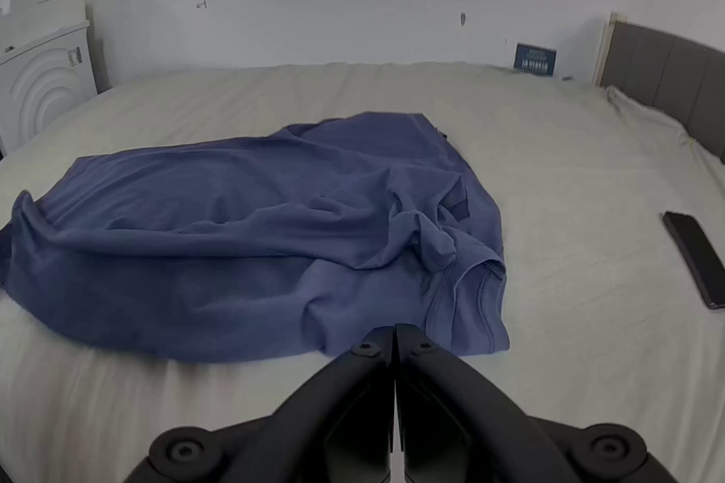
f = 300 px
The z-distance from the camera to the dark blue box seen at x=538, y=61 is 1022 mm.
